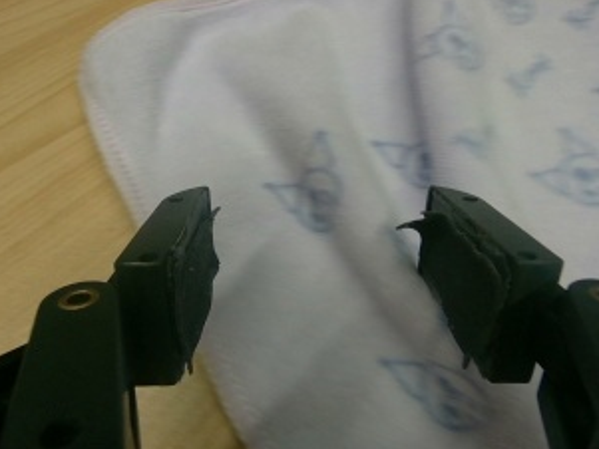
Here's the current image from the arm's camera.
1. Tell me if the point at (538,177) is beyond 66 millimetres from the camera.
Yes.
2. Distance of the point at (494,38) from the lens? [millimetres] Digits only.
187
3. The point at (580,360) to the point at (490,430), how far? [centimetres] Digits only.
4.1
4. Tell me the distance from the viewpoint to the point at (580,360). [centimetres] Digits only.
6.4
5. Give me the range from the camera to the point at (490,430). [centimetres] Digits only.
9.5
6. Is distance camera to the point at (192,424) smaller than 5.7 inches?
Yes.
